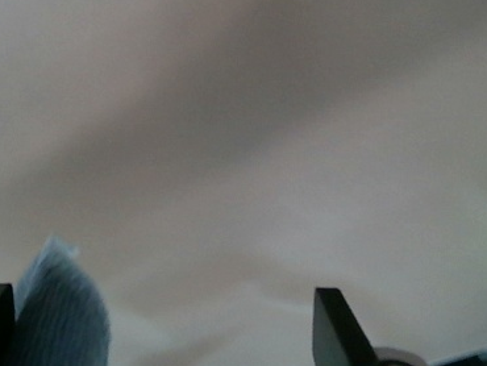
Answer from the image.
For a straight-on approach to the cloth near (62, 353), shift the end effector 0.03 m left and 0.01 m down.
Relative to the camera, the cloth near (62, 353) sits at a depth of 0.14 m.
